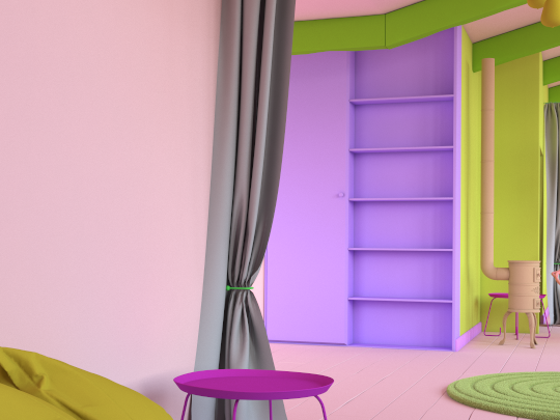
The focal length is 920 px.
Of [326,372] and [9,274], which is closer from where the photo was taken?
[9,274]

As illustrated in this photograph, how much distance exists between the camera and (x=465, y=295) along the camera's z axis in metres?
9.12

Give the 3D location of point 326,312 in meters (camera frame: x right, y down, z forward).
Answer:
(0.44, 0.98, 8.78)

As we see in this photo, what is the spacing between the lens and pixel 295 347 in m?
8.57

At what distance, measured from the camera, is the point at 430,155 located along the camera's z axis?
28.8 ft

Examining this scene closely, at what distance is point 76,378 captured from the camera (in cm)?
232

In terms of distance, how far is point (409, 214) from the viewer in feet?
29.0

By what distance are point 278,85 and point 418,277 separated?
4816mm

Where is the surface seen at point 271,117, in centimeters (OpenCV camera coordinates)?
(-4, -43, 434)

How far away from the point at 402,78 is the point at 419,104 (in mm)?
300

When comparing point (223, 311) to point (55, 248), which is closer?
point (55, 248)

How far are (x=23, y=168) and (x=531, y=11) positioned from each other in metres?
7.28

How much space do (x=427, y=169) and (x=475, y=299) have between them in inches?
77.1

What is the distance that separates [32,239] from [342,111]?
6.23 m

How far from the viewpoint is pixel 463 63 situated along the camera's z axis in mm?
8935

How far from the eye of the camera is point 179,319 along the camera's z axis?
12.7 ft

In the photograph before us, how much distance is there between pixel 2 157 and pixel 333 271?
6285mm

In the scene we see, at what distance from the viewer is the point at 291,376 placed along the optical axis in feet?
11.9

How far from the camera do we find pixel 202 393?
3.18 meters

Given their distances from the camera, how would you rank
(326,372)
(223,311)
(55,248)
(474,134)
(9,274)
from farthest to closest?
(474,134), (326,372), (223,311), (55,248), (9,274)

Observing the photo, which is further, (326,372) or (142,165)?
(326,372)

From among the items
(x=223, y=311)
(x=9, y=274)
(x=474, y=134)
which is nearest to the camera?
(x=9, y=274)

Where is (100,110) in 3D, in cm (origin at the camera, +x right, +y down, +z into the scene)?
(-63, -35, 323)
